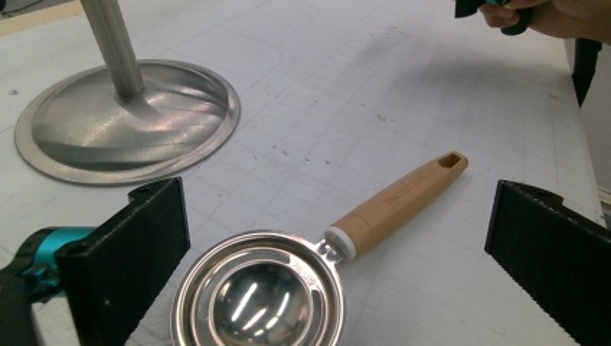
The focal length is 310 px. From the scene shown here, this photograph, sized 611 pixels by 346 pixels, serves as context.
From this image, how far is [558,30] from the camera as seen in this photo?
0.314 metres

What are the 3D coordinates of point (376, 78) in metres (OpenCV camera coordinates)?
(0.069, -0.092, 0.304)

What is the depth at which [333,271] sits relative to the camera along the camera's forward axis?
0.481ft

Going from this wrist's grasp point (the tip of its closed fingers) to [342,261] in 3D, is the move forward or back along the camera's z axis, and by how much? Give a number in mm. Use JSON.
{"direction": "forward", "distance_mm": 51}

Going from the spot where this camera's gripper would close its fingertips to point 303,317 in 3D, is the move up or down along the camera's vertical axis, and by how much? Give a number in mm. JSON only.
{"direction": "down", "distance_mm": 56}

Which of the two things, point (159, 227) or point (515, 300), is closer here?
point (159, 227)

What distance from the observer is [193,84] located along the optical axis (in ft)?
0.838

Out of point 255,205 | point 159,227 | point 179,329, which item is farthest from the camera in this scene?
point 255,205

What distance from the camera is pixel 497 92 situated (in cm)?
31.0

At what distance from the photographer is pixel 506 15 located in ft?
0.981

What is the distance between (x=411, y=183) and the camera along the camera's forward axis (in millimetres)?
185

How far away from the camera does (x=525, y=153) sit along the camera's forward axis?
9.75 inches

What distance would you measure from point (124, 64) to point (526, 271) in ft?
0.763

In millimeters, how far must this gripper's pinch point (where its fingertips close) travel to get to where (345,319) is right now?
62

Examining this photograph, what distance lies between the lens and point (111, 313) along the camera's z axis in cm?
6.1

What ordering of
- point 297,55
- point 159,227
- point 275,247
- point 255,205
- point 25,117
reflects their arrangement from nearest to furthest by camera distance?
1. point 159,227
2. point 275,247
3. point 255,205
4. point 25,117
5. point 297,55

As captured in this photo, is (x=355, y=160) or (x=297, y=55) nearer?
(x=355, y=160)

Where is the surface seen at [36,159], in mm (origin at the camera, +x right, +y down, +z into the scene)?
(-163, -8, 187)

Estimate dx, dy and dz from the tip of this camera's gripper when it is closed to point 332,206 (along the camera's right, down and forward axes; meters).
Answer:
(0.006, 0.013, 0.077)

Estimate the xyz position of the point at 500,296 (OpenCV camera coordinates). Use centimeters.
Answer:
(10.1, 6.4, 16.1)

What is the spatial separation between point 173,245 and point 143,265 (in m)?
0.015

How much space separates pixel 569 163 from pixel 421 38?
0.222 meters

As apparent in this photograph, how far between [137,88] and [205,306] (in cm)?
16.3

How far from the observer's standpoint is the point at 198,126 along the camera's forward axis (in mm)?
224

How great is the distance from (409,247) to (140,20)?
355 mm

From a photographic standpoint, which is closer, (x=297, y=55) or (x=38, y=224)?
(x=38, y=224)

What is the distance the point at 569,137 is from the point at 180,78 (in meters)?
0.336
